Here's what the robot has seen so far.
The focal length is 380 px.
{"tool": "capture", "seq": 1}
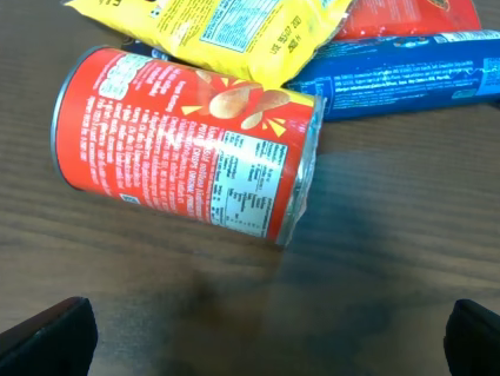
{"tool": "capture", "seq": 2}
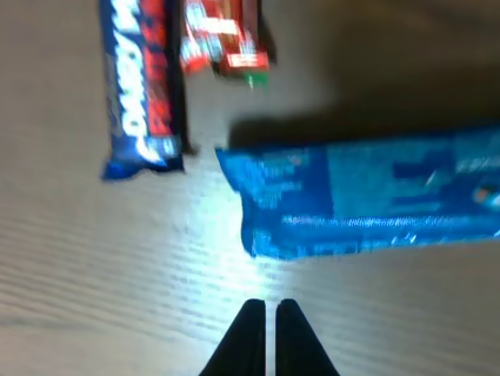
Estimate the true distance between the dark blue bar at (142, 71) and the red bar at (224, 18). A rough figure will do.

4 centimeters

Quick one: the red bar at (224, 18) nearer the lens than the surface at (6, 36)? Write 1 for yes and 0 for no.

1

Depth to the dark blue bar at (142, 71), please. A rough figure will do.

16 centimeters

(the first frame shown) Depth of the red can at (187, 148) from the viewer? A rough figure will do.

15 centimeters

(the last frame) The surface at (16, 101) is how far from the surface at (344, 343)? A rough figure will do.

21 centimeters

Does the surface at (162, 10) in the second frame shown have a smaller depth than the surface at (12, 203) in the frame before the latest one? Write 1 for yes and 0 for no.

1

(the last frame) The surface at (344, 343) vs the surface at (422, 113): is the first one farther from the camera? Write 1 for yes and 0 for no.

1

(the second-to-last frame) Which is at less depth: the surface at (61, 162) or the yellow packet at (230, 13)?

The surface at (61, 162)

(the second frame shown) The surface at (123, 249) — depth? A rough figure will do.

21 centimeters

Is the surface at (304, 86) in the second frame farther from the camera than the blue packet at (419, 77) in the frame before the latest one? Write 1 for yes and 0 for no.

0

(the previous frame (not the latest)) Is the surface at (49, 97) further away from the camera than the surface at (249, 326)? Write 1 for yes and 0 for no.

1

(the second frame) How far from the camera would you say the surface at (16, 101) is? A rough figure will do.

19 centimeters

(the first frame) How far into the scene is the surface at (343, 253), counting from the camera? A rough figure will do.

19 centimeters

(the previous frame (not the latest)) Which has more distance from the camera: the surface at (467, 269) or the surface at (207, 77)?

The surface at (467, 269)

